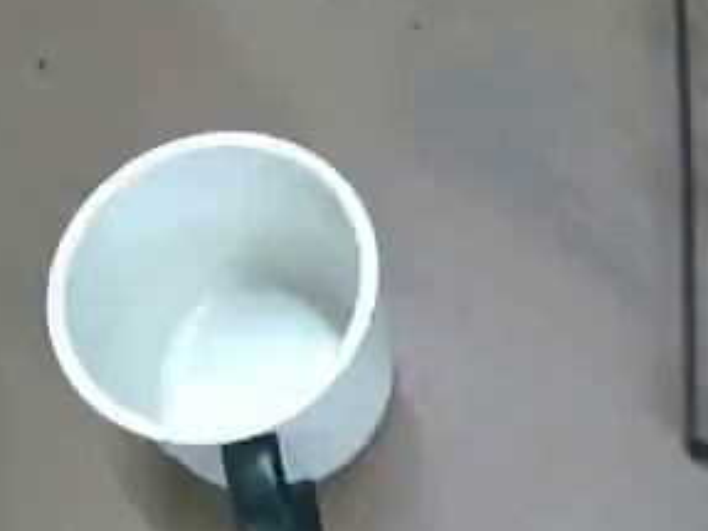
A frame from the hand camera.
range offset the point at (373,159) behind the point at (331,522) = 6 centimeters
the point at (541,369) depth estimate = 34 centimeters
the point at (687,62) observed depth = 38 centimeters
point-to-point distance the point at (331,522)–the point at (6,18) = 27 centimeters
